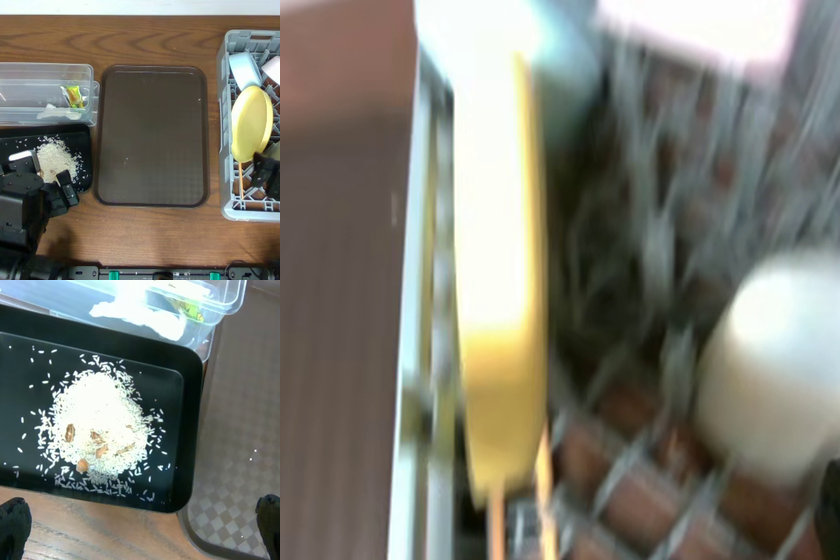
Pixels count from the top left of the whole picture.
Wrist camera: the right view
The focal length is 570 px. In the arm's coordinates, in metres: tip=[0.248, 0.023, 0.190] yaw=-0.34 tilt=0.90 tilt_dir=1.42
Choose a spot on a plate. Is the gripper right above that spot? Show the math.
Plate: at (495, 257)
Where the gripper would land: (625, 557)
Offset right in the picture ≈ -0.013 m
Offset up in the picture ≈ 0.062 m
Picture right, in the arm's axes = (cos(yaw), sin(yaw)) = (cos(-0.34), sin(-0.34)) = (0.943, -0.333)
Picture up, in the arm's axes = (-sin(yaw), cos(yaw)) = (0.333, 0.943)
Move = offset right × picture right + offset up × picture up = -0.013 × (0.943, -0.333) + 0.062 × (0.333, 0.943) = (0.008, 0.063) m
Goal = tip + move = (0.248, 0.023) + (0.008, 0.063) = (0.256, 0.086) m
Distance to move = √(0.008² + 0.063²) = 0.064 m
Lined up (within 0.02 m)? 0.064 ≥ 0.02, so no
